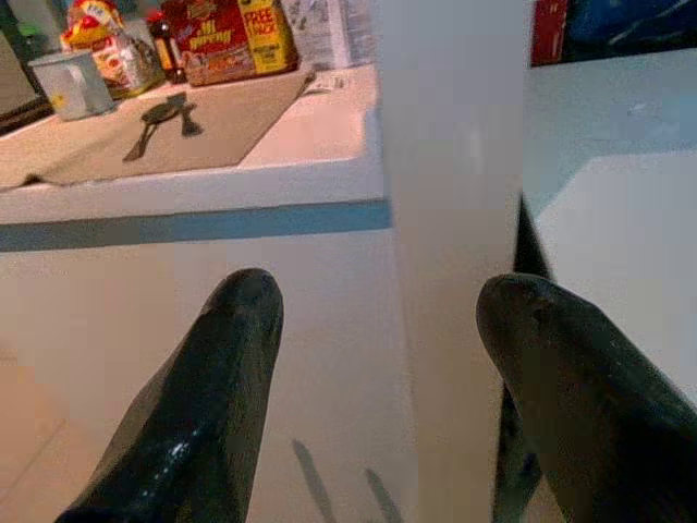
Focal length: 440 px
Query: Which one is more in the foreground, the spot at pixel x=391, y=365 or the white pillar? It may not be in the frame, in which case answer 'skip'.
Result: The white pillar.
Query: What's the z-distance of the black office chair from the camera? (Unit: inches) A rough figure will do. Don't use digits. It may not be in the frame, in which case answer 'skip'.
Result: skip
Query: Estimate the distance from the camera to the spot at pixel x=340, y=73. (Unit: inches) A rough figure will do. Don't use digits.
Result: Twenty-three inches.
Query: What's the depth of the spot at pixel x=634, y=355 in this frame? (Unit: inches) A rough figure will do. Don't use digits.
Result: Three inches.
